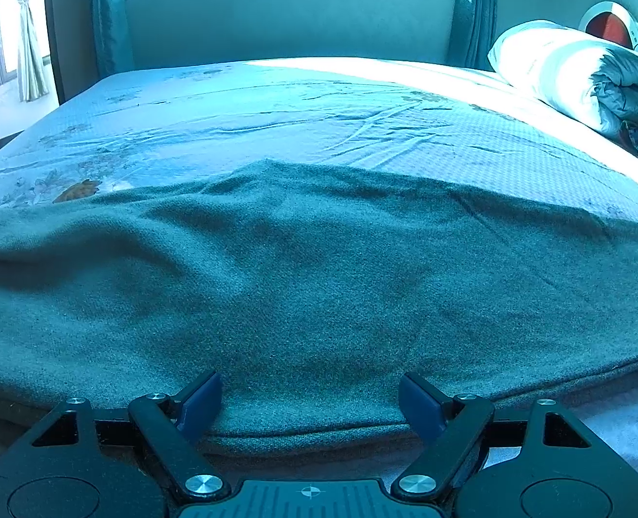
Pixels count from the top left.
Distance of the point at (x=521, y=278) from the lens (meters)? 0.215 m
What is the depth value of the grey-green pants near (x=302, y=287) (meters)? 0.199 m
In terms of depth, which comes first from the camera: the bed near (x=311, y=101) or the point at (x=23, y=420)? the point at (x=23, y=420)
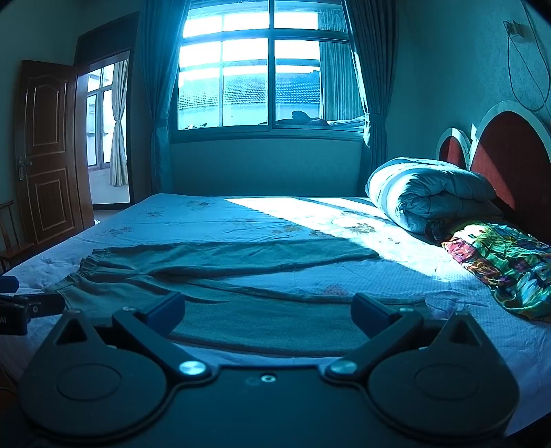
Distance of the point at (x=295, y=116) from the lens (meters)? 2.211 m
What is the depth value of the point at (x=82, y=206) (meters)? 2.162 m
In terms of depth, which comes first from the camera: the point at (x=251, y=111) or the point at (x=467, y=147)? the point at (x=467, y=147)
